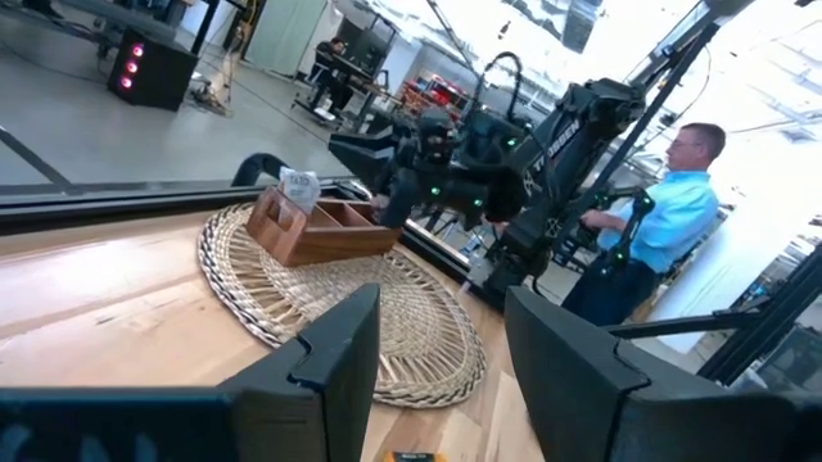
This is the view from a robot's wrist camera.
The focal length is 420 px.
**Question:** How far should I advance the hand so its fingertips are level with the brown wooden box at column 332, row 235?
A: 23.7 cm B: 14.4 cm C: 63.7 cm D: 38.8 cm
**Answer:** D

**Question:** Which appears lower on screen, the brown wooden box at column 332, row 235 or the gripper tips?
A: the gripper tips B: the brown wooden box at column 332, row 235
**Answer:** A

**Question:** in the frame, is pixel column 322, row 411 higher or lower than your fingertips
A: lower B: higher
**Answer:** A

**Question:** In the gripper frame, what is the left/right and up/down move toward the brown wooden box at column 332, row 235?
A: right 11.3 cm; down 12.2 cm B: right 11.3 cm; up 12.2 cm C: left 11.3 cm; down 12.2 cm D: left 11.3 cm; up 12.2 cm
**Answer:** C

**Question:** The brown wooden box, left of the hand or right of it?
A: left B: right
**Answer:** A

